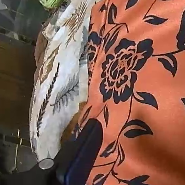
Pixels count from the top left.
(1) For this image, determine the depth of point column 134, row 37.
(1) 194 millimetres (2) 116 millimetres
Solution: 1
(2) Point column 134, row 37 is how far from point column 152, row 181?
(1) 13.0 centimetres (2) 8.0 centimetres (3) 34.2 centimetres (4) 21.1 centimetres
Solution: 1
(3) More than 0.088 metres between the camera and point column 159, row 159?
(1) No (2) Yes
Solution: 2
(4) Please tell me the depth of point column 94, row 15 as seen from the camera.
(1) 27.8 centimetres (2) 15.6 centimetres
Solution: 1
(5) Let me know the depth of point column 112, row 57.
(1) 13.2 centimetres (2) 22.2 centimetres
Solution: 2
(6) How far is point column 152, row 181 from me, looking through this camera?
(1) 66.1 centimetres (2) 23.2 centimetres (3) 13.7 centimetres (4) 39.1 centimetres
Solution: 3
